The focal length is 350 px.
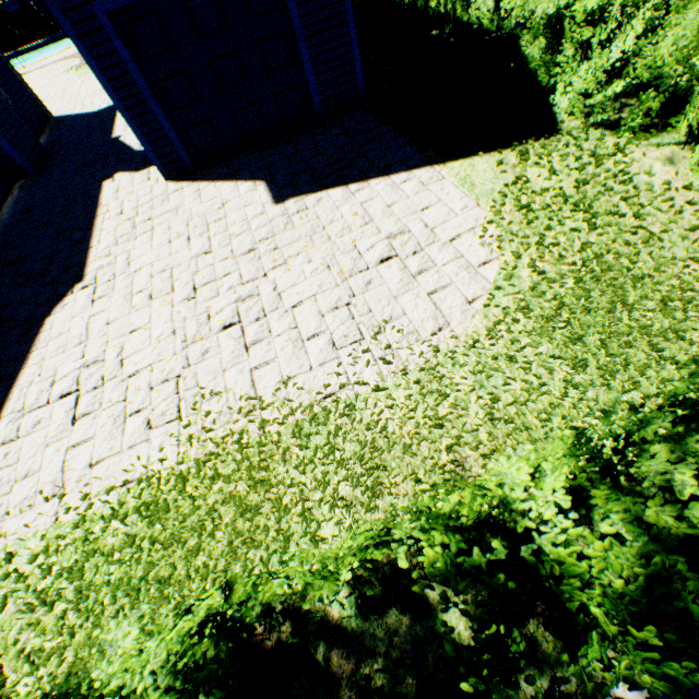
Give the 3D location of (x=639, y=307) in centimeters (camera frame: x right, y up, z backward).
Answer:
(321, 47, -387)

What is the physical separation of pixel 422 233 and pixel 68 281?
674 cm

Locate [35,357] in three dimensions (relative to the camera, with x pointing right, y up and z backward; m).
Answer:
(-5.09, -0.13, -5.66)

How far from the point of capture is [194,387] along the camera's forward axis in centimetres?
459

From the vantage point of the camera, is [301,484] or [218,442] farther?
[218,442]

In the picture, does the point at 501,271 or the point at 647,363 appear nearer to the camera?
the point at 647,363

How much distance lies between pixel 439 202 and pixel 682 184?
3211 mm

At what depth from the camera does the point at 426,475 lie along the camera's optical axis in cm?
330

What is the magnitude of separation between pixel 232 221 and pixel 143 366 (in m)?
3.29

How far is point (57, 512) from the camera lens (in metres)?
3.98

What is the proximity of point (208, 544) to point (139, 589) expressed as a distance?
0.73 metres

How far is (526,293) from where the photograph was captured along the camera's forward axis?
14.1 feet

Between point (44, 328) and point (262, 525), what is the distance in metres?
5.62

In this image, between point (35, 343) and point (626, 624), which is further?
point (35, 343)

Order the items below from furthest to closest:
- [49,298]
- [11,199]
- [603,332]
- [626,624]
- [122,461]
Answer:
1. [11,199]
2. [49,298]
3. [122,461]
4. [603,332]
5. [626,624]

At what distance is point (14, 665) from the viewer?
314cm

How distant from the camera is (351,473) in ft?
11.3

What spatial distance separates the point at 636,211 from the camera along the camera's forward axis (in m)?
4.56

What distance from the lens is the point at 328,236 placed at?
19.1ft

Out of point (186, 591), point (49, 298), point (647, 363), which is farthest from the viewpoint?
point (49, 298)

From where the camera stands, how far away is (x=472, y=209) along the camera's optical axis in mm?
5410

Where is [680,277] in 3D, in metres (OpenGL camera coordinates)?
(3.72, 0.80, -3.92)

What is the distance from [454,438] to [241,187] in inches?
266
